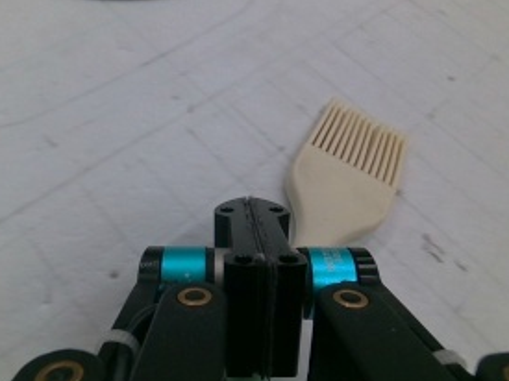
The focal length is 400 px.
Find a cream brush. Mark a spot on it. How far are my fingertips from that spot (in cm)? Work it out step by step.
Where the fingertips would meet: pixel (243, 241), depth ~ 11.4 cm
Cream brush: pixel (348, 167), depth ~ 13.0 cm
Ahead = object depth - fingertip depth = 13.0 - 11.4 = 1.6 cm
Right of the fingertips ~ 3.6 cm
Down from the fingertips ~ -2.3 cm
Straight-line distance = sqrt(ahead**2 + right**2 + down**2) = sqrt(1.6**2 + 3.6**2 + (-2.3)**2) = 4.6 cm
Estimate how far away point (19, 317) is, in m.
0.10
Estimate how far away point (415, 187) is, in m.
0.14
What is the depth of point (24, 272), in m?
0.10
